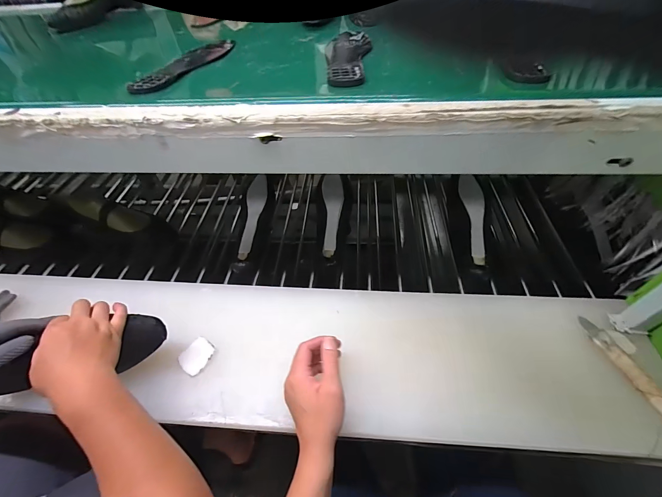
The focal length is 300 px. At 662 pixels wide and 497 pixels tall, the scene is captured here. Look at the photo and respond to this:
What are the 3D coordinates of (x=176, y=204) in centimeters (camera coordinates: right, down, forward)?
(-60.3, -17.2, 117.7)

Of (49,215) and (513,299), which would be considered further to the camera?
(49,215)

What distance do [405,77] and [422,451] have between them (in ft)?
2.21

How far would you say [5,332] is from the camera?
16.52 inches

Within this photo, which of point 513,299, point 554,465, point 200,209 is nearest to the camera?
point 513,299

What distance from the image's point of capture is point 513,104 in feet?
1.19

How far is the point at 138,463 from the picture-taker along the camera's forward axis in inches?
12.37

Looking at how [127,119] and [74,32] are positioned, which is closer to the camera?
[127,119]

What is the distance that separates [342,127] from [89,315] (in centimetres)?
42.7

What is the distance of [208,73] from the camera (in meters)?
0.50

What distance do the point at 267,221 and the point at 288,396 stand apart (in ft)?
1.41

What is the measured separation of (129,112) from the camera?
0.40 meters

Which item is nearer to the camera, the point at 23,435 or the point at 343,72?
the point at 343,72

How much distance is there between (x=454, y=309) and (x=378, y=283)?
14.21 inches

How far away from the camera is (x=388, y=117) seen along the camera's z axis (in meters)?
0.36

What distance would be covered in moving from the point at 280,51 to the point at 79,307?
21.17 inches

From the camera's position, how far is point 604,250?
62.2 cm

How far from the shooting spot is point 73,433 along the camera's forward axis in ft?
1.08

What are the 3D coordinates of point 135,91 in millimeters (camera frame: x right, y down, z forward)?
(-292, -235, 450)

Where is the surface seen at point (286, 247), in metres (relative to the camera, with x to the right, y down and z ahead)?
(-0.143, -0.002, 0.970)

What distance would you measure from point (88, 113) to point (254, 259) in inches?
14.91

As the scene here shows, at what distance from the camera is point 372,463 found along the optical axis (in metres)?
0.60

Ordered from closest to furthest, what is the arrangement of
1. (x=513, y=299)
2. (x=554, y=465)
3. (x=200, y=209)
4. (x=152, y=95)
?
(x=152, y=95) < (x=513, y=299) < (x=554, y=465) < (x=200, y=209)
